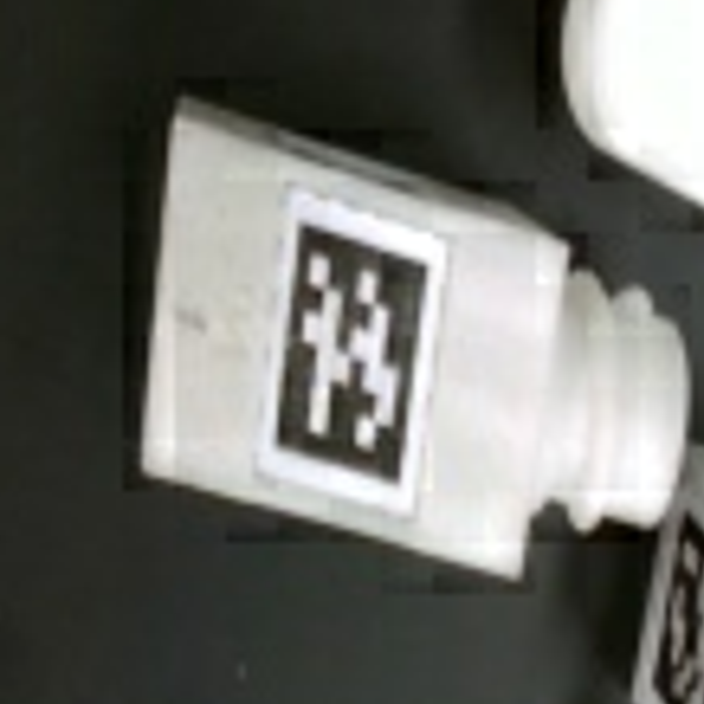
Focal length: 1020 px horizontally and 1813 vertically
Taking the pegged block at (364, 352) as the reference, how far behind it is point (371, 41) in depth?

That's about 25 millimetres.

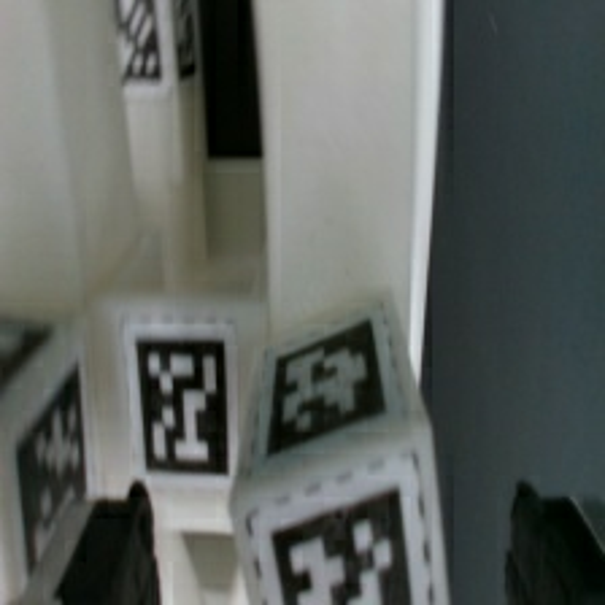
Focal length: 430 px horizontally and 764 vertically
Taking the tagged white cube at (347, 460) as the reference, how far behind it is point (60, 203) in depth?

That's about 26 millimetres.

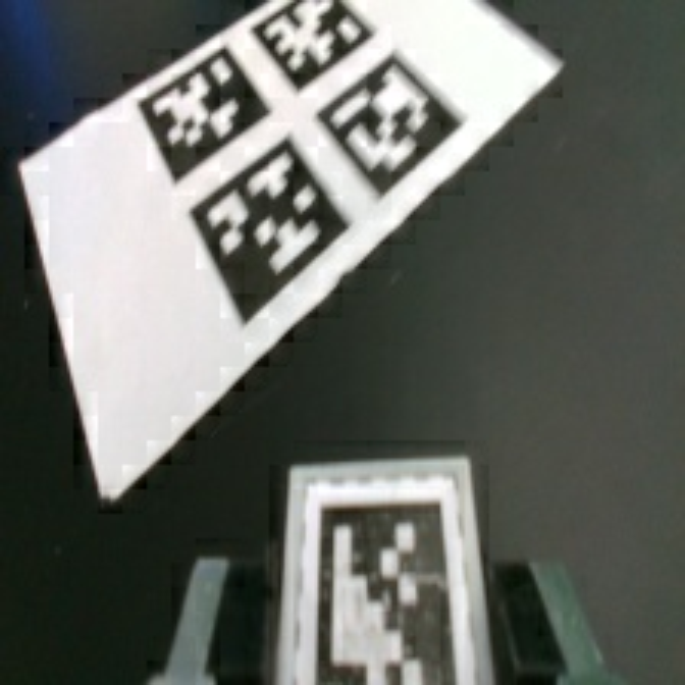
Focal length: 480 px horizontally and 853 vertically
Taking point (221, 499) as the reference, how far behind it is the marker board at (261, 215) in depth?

That's about 50 millimetres.

